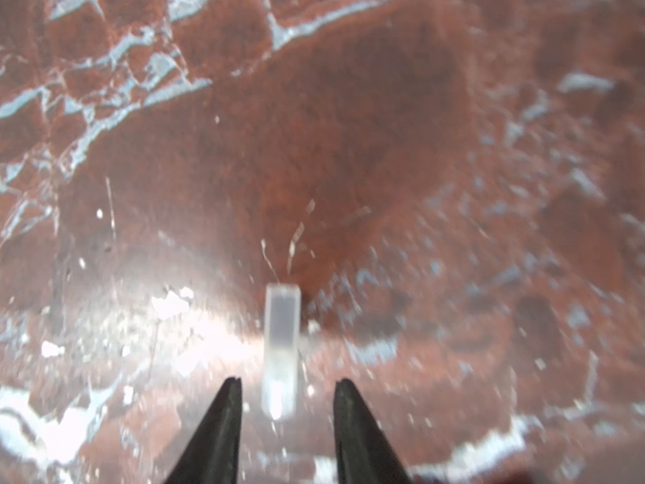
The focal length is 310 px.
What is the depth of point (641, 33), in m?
0.091
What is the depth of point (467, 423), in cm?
12.0
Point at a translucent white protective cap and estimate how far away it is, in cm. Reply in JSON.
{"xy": [282, 295], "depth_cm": 10.7}
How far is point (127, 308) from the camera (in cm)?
11.3
